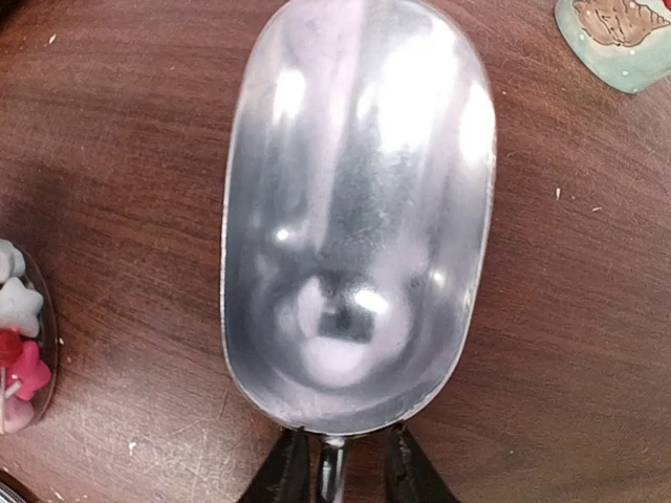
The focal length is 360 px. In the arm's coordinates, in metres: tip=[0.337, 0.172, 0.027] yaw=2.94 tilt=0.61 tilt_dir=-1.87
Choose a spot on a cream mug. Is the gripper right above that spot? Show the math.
Cream mug: at (619, 46)
Where the gripper would land: (343, 421)
Gap right in the picture ≈ 0.138 m
Gap up in the picture ≈ 0.154 m
Picture right, in the arm's axes = (cos(yaw), sin(yaw)) = (cos(2.94), sin(2.94)) = (-0.980, 0.200)
Picture up, in the arm's axes = (-sin(yaw), cos(yaw)) = (-0.200, -0.980)
Move = gap right * picture right + gap up * picture up = 0.138 * (-0.980, 0.200) + 0.154 * (-0.200, -0.980) = (-0.166, -0.123) m
New position = tip + move = (0.337, 0.172) + (-0.166, -0.123) = (0.171, 0.049) m
Length of the move = sqrt((-0.166)^2 + (-0.123)^2) = 0.207 m
Lined up (within 0.02 m)? 0.207 >= 0.02, so no
